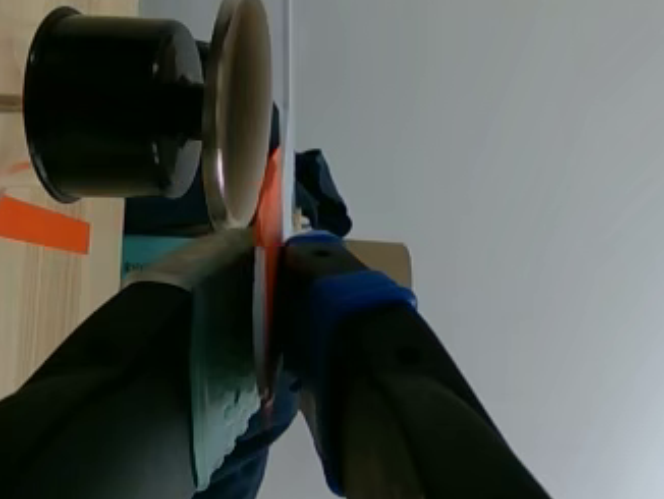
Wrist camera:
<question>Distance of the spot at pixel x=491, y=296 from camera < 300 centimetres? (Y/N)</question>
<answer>Y</answer>
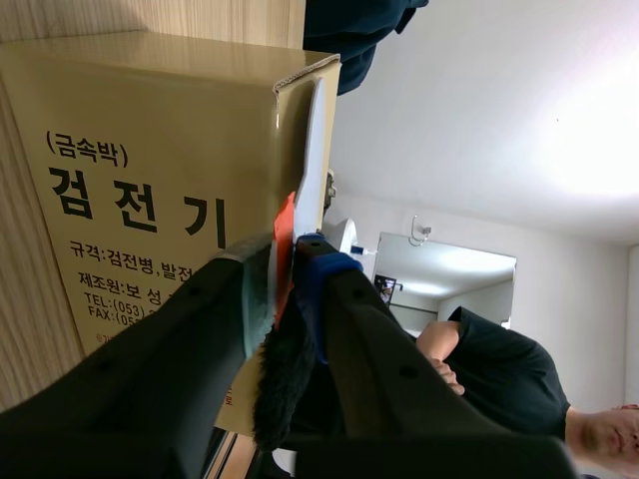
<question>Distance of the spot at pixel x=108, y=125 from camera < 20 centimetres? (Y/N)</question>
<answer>Y</answer>
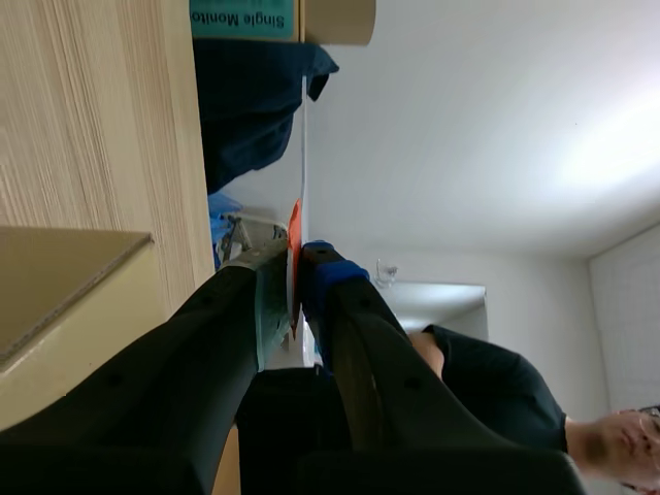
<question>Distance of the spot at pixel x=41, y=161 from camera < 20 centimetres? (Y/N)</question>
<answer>N</answer>
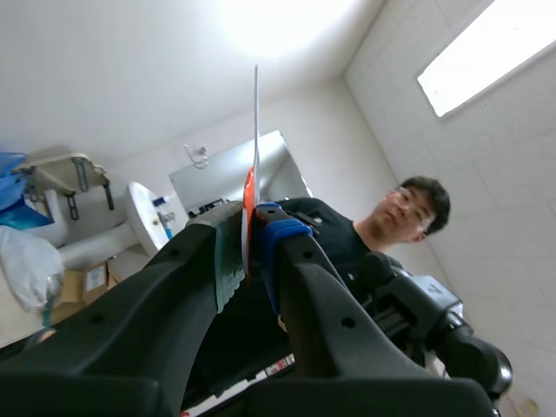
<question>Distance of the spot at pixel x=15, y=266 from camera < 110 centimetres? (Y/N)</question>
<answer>N</answer>
